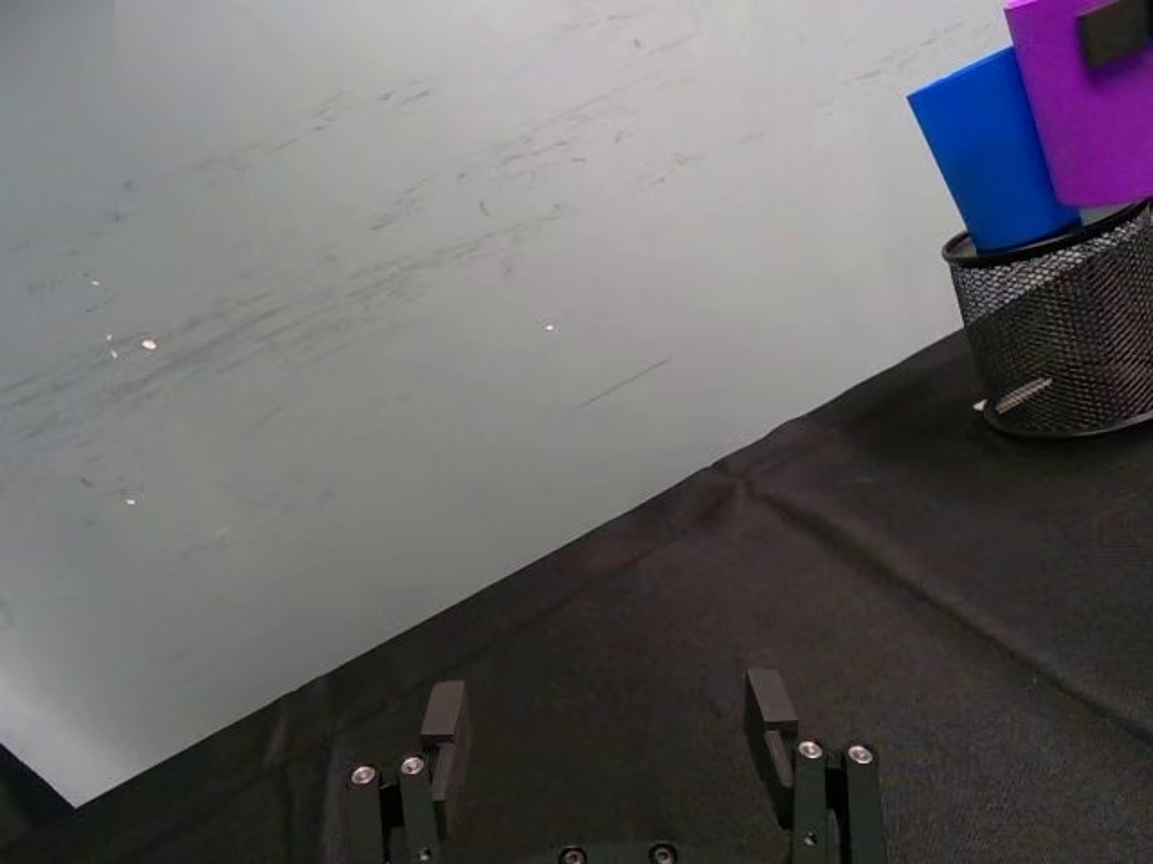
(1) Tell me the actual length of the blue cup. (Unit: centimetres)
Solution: Approximately 8.2cm.
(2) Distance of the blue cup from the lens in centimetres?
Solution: Approximately 29.7cm.
